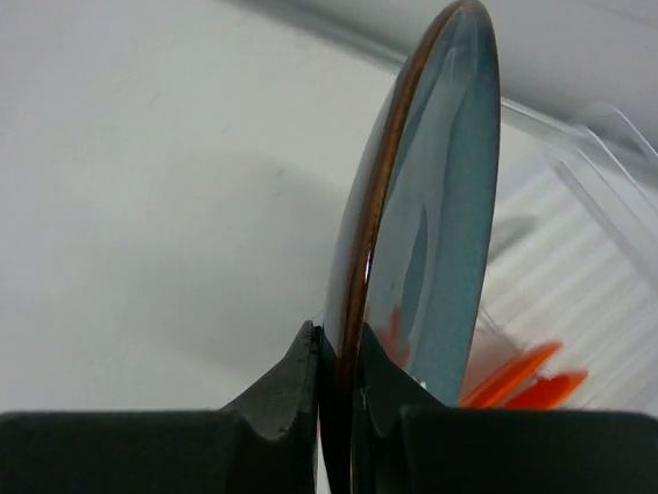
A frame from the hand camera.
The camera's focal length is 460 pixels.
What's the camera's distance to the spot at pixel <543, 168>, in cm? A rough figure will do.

Looking through the camera, the spot at pixel <543, 168> is about 56 centimetres away.

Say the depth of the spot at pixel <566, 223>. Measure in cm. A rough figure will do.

The spot at pixel <566, 223> sits 55 centimetres from the camera.

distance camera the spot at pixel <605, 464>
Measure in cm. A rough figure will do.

From the lens, the spot at pixel <605, 464> is about 3 centimetres away.

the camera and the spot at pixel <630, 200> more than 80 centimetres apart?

No.

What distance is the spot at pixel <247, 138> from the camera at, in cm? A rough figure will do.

The depth of the spot at pixel <247, 138> is 56 centimetres.

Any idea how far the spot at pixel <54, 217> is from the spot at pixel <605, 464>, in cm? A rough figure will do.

Between the spot at pixel <54, 217> and the spot at pixel <605, 464>, the distance is 61 centimetres.

